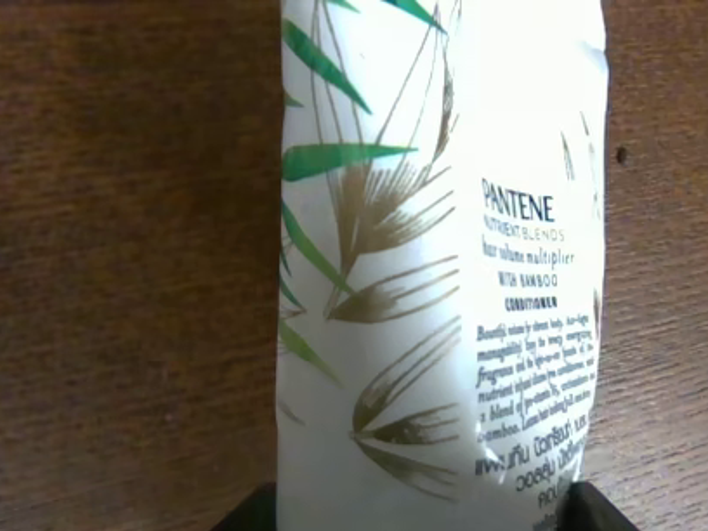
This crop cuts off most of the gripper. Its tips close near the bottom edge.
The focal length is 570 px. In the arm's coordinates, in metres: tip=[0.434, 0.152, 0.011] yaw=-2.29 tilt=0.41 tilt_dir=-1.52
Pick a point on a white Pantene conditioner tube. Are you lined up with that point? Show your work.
White Pantene conditioner tube: pixel (436, 261)
Going straight down, the gripper lands at: (411, 517)
Offset right in the picture ≈ -0.003 m
Offset up in the picture ≈ 0.044 m
Picture right, in the arm's axes = (cos(yaw), sin(yaw)) = (cos(-2.29), sin(-2.29)) = (-0.659, -0.752)
Picture up, in the arm's axes = (-sin(yaw), cos(yaw)) = (0.752, -0.659)
Move = offset right × picture right + offset up × picture up = -0.003 × (-0.659, -0.752) + 0.044 × (0.752, -0.659) = (0.035, -0.027) m
Goal = tip + move = (0.434, 0.152) + (0.035, -0.027) = (0.469, 0.125) m
Length of the move = √(0.035² + (-0.027)²) = 0.044 m
Lined up (within 0.02 m)? 0.044 ≥ 0.02, so no
